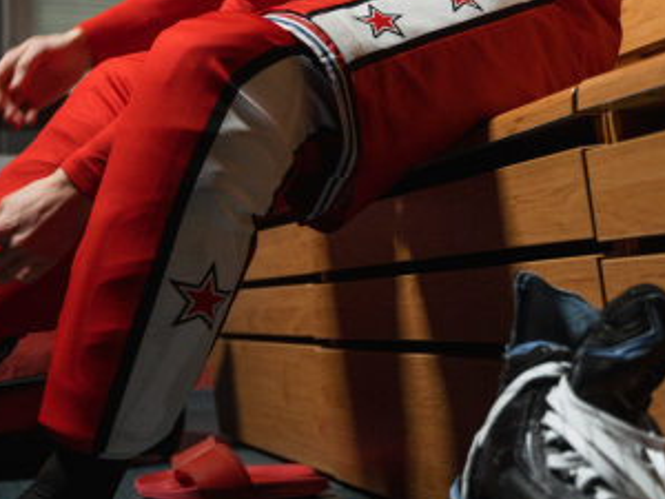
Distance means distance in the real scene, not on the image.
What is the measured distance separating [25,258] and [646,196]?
0.47m

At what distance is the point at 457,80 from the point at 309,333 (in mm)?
573

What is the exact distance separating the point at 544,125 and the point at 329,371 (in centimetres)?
56

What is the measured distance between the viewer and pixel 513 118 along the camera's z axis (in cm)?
87

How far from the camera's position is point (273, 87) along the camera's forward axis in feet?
2.47

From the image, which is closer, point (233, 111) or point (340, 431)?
point (233, 111)

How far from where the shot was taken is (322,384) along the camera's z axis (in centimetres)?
132

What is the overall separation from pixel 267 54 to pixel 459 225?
31cm

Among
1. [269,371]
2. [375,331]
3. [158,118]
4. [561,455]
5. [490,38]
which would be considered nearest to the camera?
[561,455]

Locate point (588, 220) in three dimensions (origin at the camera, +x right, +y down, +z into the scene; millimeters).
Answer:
(196, -22, 792)

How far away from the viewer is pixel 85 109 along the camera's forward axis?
95 cm

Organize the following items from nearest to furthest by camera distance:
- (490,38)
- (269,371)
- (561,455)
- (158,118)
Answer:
1. (561,455)
2. (158,118)
3. (490,38)
4. (269,371)

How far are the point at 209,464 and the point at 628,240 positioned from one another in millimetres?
644

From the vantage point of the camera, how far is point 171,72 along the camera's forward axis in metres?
0.73

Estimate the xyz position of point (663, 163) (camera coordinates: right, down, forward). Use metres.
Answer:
(0.22, -0.06, 0.70)

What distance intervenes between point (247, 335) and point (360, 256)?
48 cm

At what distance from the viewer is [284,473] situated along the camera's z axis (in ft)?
4.20

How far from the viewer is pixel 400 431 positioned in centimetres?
112

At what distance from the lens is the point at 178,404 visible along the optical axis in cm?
75

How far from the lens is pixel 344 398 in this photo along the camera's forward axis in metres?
1.26

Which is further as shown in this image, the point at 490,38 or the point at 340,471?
the point at 340,471

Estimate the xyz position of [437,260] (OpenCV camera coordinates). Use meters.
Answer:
(0.11, 0.01, 1.05)

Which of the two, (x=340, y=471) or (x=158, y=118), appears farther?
(x=340, y=471)
